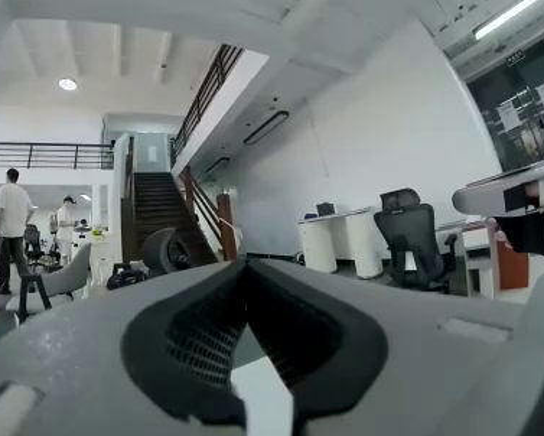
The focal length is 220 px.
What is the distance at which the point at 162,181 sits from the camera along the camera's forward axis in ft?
17.222

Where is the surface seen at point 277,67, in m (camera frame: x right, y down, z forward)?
(0.101, -1.505, 1.848)

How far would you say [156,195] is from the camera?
4.625m

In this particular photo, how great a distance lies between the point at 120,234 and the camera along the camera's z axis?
7.543ft

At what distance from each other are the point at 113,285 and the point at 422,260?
217.1 centimetres

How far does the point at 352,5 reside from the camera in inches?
53.97

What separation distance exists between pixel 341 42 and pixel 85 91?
705.1 centimetres

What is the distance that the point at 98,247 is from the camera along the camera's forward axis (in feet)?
7.440

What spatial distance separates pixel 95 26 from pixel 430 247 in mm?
7209

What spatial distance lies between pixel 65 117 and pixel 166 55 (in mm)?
3650

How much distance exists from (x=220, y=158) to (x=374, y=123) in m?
3.636

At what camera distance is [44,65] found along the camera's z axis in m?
3.003

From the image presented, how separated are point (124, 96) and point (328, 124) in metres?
6.282

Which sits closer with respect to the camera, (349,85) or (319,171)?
(349,85)

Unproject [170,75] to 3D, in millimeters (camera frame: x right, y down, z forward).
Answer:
(-3133, -4334, 5277)

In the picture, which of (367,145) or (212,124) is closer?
(367,145)

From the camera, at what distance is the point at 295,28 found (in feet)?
4.709

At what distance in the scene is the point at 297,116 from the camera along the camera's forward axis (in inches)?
129.17

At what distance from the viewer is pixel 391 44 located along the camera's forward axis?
71.65 inches

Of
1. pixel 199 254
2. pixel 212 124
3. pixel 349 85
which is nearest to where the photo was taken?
pixel 349 85

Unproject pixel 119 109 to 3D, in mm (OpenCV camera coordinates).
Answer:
(-4665, -3103, 4998)

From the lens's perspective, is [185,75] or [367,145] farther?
[185,75]

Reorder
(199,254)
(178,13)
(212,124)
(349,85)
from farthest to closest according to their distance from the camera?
(199,254) > (212,124) > (349,85) > (178,13)
